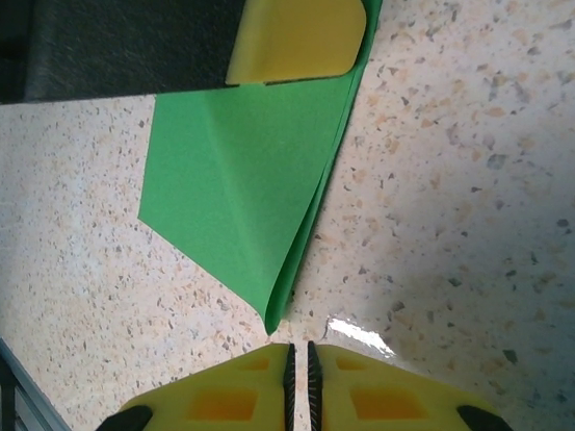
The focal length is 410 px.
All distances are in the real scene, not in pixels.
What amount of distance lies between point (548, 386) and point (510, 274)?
2.2 cm

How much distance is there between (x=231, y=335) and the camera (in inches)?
5.63

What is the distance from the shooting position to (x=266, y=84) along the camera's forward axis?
122mm

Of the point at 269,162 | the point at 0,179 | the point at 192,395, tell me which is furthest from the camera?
the point at 0,179

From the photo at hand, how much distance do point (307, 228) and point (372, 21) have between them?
0.06 m

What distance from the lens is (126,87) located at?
2.86 inches

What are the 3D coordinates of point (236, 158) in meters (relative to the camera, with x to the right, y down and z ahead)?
(-0.017, -0.019, 0.134)

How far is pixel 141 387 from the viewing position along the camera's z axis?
0.623 ft

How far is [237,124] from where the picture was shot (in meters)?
0.13

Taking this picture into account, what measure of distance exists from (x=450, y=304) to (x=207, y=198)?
0.09 m

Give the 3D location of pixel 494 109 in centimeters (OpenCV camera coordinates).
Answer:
(4.2, -2.2, 8.2)

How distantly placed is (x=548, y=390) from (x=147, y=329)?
15.6cm

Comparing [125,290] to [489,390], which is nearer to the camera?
[489,390]

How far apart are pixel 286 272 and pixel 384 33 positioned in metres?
0.07

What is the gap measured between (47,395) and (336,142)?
0.29m

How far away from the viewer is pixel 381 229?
0.331ft

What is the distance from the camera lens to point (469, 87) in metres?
0.09

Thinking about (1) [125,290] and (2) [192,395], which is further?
(1) [125,290]

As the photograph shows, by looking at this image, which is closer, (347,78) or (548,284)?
(548,284)

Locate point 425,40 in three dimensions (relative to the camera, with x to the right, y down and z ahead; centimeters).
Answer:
(3.1, -4.0, 9.1)

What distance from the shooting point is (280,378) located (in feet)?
0.24

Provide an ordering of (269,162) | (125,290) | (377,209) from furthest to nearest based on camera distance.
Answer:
(125,290), (269,162), (377,209)

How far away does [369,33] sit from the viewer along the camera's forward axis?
0.326 feet
